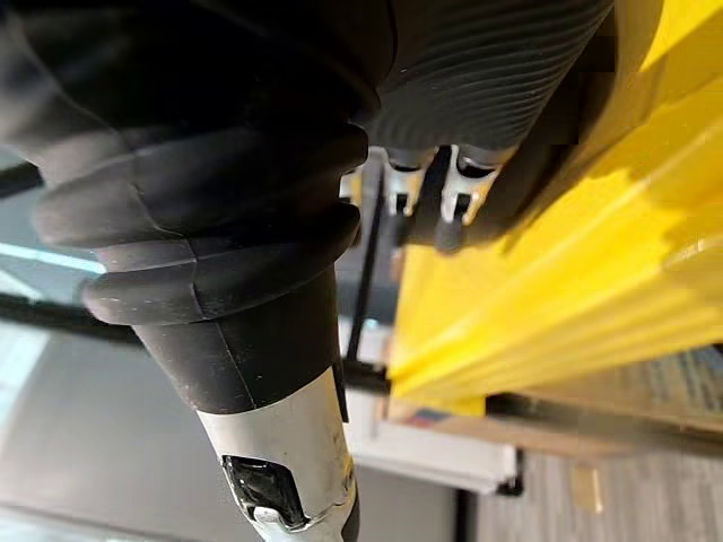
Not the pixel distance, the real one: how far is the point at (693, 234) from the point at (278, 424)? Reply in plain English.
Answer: A string stretched from the point at (693, 234) to the point at (278, 424) would measure 12.7cm.
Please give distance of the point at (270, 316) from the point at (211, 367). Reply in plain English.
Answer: The vector from the point at (270, 316) to the point at (211, 367) has a length of 1.7cm.
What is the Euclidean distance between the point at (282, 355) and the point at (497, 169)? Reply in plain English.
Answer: Between the point at (282, 355) and the point at (497, 169), the distance is 10.0cm.
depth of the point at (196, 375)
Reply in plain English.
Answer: The distance from the camera to the point at (196, 375) comes out to 7.2cm.
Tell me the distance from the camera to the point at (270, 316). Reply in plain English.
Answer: The point at (270, 316) appears at a camera distance of 6.7cm.
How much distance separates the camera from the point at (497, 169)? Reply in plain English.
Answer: Seen from the camera, the point at (497, 169) lies at a depth of 12.2cm.
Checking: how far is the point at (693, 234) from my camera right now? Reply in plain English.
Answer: The distance from the camera to the point at (693, 234) is 9.7cm.
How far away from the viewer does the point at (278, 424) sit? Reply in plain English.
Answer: The camera sees the point at (278, 424) at a depth of 8.2cm.
